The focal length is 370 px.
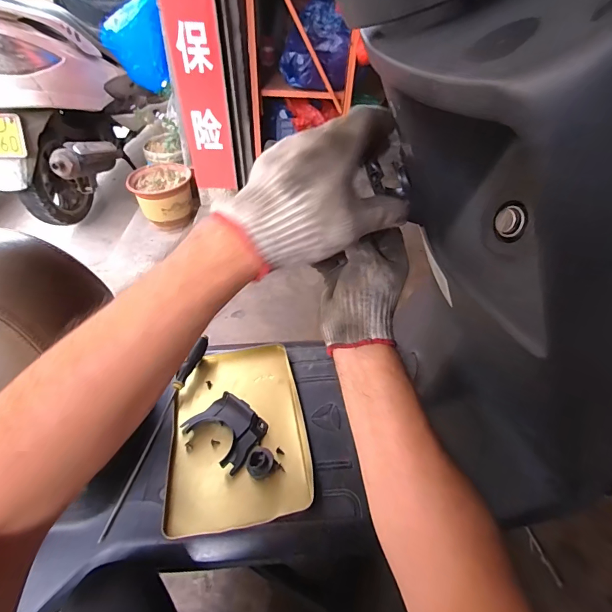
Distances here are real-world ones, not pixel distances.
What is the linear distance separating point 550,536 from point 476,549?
926 mm

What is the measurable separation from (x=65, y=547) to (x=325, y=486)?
364mm

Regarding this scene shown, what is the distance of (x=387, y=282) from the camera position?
1.050 feet

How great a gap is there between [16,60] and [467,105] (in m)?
1.955

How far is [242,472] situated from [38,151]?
6.078ft

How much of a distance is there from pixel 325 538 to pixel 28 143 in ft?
6.340

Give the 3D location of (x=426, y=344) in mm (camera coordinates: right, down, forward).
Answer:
(158, 50, 487)

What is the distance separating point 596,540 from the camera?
887mm

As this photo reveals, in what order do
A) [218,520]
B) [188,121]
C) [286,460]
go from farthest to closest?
[188,121] > [286,460] > [218,520]

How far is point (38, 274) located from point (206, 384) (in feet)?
1.172

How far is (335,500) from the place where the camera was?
531mm

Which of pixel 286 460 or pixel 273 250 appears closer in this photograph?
pixel 273 250

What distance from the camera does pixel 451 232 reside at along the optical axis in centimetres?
29.8

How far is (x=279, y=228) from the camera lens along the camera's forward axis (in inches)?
9.33

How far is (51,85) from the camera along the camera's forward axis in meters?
1.568

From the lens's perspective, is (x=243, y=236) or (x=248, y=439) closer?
(x=243, y=236)

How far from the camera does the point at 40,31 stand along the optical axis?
1.507 m

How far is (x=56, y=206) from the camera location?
1.956 m

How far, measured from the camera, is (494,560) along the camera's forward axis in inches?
10.47

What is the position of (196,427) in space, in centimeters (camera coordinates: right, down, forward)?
(-18.0, 20.1, 61.4)

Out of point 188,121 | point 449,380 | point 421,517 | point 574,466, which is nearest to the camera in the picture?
point 421,517

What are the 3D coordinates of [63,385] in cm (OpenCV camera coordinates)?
(-14.2, 4.6, 21.8)
